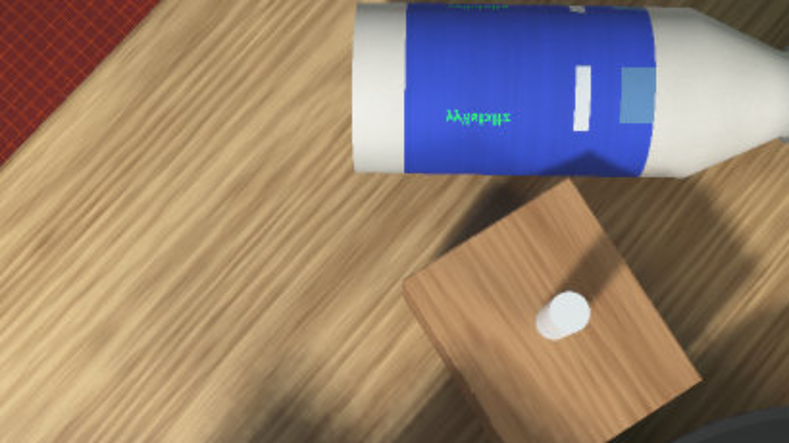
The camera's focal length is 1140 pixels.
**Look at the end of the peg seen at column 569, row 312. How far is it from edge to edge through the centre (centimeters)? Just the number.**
1.0

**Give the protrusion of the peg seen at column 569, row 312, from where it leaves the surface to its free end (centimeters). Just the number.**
3.3

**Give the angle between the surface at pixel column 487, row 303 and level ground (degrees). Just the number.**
0

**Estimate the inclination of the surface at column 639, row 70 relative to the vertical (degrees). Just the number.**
89

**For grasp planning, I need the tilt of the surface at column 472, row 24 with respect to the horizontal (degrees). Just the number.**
33

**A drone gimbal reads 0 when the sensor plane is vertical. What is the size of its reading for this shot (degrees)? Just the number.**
81

